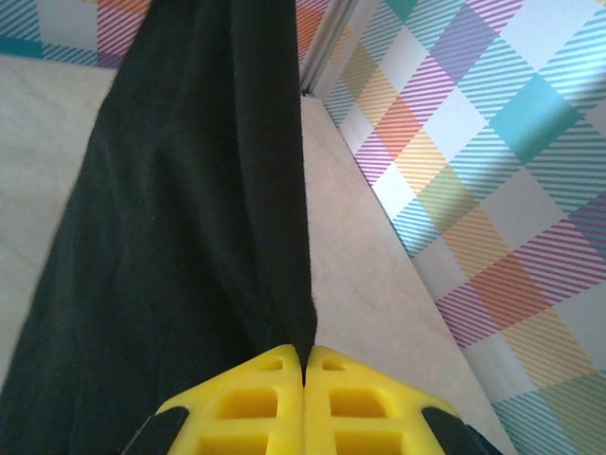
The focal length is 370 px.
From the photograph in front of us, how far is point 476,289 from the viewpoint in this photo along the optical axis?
1.934 feet

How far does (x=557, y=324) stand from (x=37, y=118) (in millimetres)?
791

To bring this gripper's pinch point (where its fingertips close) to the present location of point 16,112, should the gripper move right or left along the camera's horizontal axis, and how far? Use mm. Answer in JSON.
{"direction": "left", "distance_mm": 412}

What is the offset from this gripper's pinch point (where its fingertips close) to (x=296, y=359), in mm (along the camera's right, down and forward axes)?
(-2, -6, -10)

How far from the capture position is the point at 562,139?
1.549 ft

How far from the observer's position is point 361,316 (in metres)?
0.571

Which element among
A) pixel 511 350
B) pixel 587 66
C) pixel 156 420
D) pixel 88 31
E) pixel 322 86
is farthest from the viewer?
pixel 322 86

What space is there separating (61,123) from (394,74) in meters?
0.577

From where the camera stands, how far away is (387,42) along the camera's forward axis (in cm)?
71.1

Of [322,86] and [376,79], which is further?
[322,86]

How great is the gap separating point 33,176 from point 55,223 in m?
0.081

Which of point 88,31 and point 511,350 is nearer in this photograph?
point 511,350

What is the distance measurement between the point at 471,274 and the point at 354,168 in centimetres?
32.2

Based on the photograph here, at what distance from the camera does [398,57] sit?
0.693 m

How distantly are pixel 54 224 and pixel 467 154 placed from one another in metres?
0.598

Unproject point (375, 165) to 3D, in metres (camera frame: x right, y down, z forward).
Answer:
(0.157, -0.130, 0.762)

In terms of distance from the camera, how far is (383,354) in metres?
0.546

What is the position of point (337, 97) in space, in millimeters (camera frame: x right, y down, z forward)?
(89, -301, 850)

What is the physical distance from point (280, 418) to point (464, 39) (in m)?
0.665

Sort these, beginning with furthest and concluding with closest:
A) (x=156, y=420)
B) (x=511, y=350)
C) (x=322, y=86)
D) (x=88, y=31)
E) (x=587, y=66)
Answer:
(x=322, y=86) > (x=88, y=31) > (x=511, y=350) > (x=587, y=66) > (x=156, y=420)

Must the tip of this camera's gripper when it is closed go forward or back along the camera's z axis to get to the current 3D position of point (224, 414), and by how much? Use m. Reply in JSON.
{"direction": "back", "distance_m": 0.023}

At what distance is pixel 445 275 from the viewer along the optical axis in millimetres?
636

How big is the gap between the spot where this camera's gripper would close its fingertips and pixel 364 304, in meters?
0.511

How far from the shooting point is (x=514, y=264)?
1.759ft

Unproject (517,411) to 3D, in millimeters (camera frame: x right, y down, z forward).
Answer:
(324, 271, 545)

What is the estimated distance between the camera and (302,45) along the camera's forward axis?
2.791ft

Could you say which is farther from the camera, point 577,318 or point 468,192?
point 468,192
